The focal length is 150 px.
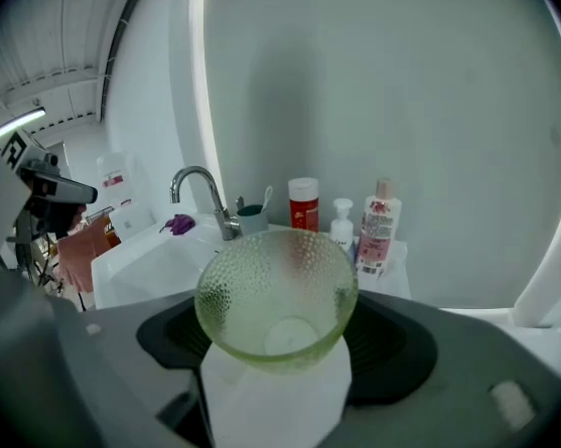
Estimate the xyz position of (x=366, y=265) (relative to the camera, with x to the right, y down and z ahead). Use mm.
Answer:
(196, 97, 319)

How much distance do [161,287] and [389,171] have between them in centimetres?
75.6

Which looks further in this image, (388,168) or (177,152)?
(177,152)

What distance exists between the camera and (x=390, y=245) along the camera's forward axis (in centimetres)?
27.0

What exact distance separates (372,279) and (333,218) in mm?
249

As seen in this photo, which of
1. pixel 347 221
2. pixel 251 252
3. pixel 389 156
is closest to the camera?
pixel 251 252

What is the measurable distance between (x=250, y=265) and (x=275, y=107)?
53.5 cm

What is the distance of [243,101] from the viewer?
18.55 inches

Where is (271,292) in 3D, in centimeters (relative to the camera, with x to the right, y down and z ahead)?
(-0.7, 5.4, 11.4)

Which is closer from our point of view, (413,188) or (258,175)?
(413,188)

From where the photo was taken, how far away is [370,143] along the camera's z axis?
1.174ft

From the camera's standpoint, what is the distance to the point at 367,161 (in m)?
0.385

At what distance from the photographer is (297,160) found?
48.8cm

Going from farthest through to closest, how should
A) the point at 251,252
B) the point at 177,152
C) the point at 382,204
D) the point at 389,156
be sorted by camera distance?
the point at 177,152 → the point at 389,156 → the point at 382,204 → the point at 251,252

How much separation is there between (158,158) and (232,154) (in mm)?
455

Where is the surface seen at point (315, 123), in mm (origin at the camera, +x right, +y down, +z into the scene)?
(109, -307, 403)

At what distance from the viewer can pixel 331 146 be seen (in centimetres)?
41.4

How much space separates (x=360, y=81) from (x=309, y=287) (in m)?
0.508

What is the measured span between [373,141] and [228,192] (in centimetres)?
65.3

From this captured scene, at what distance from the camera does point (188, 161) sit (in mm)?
573

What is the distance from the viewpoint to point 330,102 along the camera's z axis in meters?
0.352

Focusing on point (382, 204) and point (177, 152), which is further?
point (177, 152)

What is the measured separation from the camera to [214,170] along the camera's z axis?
2.283ft
